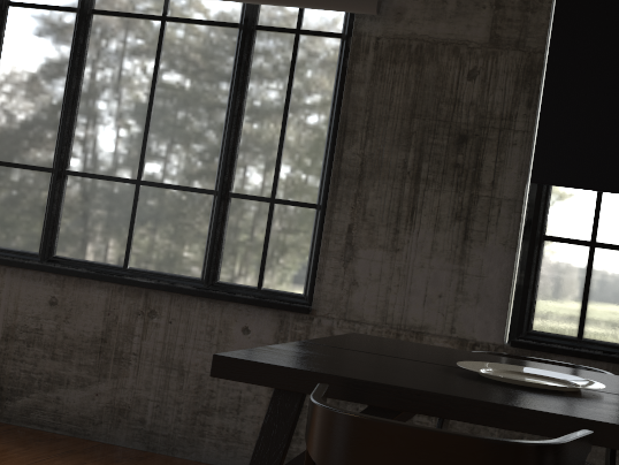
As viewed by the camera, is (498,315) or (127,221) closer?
(498,315)

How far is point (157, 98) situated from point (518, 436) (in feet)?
9.88

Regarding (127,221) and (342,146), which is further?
(127,221)

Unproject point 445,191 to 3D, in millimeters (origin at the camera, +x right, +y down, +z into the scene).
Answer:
(778, -233, 5775)

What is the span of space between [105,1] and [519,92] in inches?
108

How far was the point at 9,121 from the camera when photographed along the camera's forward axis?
6.78 metres

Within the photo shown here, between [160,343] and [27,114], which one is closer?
[160,343]

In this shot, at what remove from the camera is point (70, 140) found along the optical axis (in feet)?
21.8

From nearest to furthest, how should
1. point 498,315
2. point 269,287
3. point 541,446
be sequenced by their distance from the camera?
point 541,446 < point 498,315 < point 269,287

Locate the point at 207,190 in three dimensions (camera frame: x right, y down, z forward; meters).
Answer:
(-0.62, -0.26, 6.32)

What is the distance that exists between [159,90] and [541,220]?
251 cm

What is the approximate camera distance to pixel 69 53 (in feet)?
21.9

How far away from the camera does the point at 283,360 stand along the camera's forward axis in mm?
3175

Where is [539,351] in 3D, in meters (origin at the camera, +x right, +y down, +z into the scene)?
(1.27, 0.66, 5.56)

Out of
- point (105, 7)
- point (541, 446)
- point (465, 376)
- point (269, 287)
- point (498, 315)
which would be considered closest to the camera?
point (541, 446)

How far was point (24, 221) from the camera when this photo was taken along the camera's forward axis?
6.70 m

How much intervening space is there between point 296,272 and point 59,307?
1.52 metres

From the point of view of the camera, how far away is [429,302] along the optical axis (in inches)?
227

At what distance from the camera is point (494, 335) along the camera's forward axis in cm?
565

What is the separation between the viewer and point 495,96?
18.8ft

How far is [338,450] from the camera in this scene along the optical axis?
7.99ft

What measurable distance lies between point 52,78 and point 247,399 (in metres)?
2.43

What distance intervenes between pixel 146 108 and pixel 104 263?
998mm
